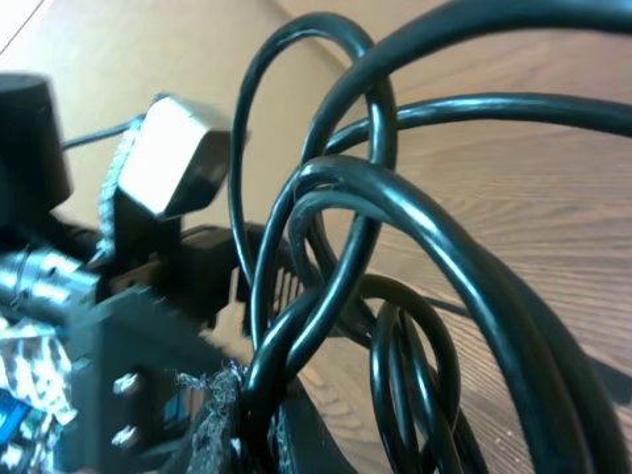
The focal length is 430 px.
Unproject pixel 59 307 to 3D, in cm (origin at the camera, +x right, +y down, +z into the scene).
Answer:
(-10.8, 3.0, 17.0)

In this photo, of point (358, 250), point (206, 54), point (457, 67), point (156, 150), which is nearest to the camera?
point (358, 250)

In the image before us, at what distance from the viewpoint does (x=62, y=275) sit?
0.174m

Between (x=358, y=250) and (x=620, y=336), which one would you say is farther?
(x=620, y=336)

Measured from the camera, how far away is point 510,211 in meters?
0.473

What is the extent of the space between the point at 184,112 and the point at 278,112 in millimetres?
860

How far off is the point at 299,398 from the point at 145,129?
125mm

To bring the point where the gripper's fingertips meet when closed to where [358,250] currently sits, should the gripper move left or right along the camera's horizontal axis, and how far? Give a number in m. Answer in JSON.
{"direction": "right", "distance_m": 0.018}

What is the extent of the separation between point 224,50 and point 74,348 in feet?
2.994

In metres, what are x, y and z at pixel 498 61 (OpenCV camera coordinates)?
(0.272, -0.265, 0.671)

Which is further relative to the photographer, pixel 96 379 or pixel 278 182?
pixel 278 182

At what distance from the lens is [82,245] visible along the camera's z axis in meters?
0.191

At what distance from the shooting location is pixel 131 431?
13.5cm

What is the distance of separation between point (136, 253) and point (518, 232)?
38.9 centimetres

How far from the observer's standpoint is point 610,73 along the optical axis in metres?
0.477

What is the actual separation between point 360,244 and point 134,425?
4.14 inches

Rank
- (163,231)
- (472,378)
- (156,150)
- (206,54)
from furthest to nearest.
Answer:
(206,54), (472,378), (163,231), (156,150)

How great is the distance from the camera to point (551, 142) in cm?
48.4

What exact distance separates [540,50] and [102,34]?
791 millimetres

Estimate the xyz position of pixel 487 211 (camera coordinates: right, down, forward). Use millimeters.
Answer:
(191, -29, 500)

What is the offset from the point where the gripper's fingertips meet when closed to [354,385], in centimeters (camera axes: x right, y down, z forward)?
(5.4, 13.7, 40.9)

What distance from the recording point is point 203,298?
0.660ft

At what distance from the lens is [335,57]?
1.016m

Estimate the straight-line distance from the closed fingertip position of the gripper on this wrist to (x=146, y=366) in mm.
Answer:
60

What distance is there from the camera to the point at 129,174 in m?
0.163

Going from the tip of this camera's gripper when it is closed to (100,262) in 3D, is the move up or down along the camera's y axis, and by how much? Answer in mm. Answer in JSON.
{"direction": "up", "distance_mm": 24}
